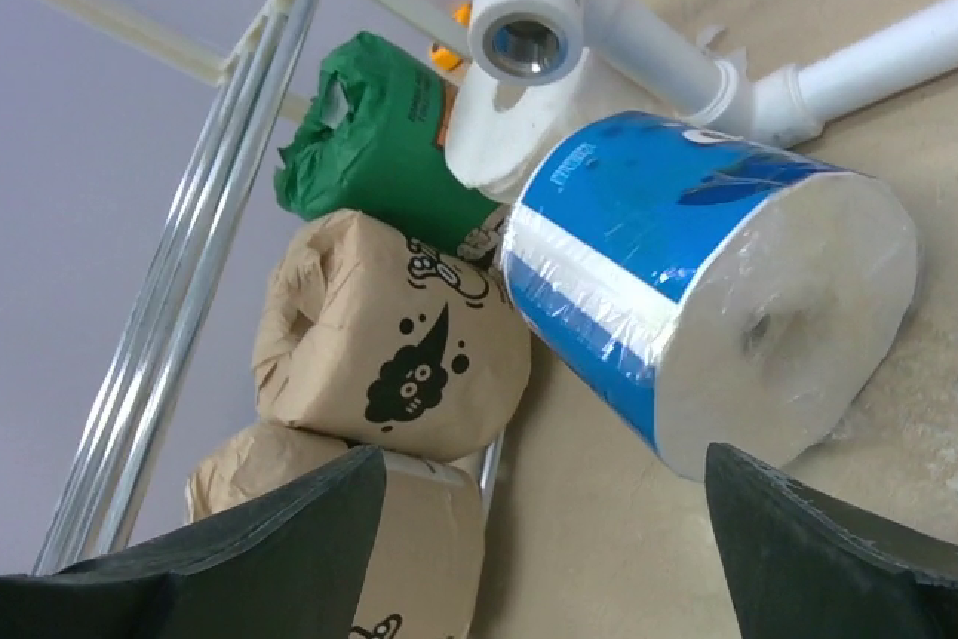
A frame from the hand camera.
Question: If a function returns true when its first argument is nearer the camera, does `check(the blue-white paper towel roll seen at 711,257, the green roll seen at 365,160)` return true?
Answer: yes

Question: In a mirror-image copy of this photo, is the green roll seen at 365,160 to the left or right of the blue-white paper towel roll seen at 711,257?
Answer: right

Question: To reach the blue-white paper towel roll seen at 711,257 from the image centre, should the gripper move away from or towards the image's left edge?
Answer: away from

